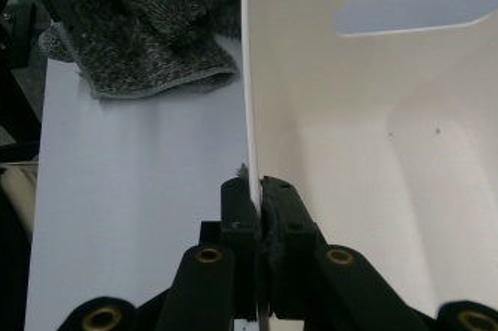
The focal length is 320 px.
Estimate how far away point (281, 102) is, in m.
0.230
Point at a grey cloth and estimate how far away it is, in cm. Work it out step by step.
Location: (146, 49)
Edges: (41, 49), (221, 49)
Span in pixels = 221 - 41 = 180 px
Physical span ≈ 14.1 cm
Distance = focal length * physical span / span in pixels = 320 * 14.1 / 180 = 25.1 cm
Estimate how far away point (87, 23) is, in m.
0.230
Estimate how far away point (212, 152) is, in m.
0.253
